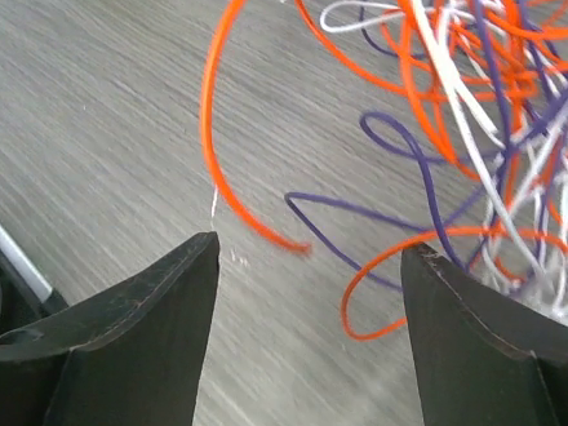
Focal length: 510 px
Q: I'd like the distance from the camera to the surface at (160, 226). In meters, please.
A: 0.285 meters
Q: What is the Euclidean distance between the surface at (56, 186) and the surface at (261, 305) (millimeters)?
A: 166 millimeters
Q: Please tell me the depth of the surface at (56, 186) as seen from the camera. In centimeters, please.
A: 32.7 centimeters
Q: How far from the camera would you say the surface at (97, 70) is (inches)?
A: 13.5 inches
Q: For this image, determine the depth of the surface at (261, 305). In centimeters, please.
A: 24.7 centimeters
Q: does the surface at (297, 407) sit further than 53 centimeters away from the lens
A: no
